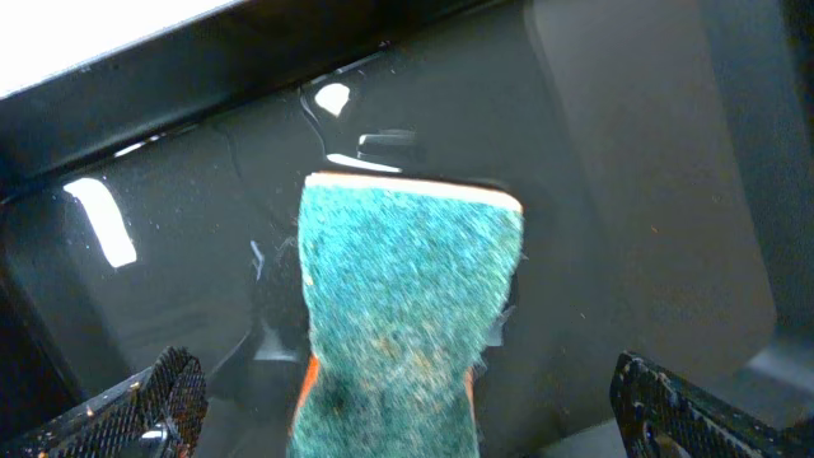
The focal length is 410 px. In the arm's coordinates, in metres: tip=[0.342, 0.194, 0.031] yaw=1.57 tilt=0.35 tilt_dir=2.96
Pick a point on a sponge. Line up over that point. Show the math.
Sponge: at (411, 242)
Where the gripper would land: (401, 359)
Offset right in the picture ~ 0.002 m
Offset up in the picture ~ 0.030 m
Picture right, in the arm's axes = (cos(yaw), sin(yaw)) = (cos(1.57), sin(1.57)) = (0.001, 1.000)
Picture up, in the arm's axes = (-sin(yaw), cos(yaw)) = (-1.000, 0.001)
Move = offset right * picture right + offset up * picture up = 0.002 * (0.001, 1.000) + 0.030 * (-1.000, 0.001) = (-0.030, 0.002) m
New position = tip + move = (0.342, 0.194) + (-0.030, 0.002) = (0.312, 0.196) m
Length of the move = sqrt((-0.030)**2 + 0.002**2) = 0.030 m
Lined up before the move (within 0.02 m)? 0.030 >= 0.02, so no
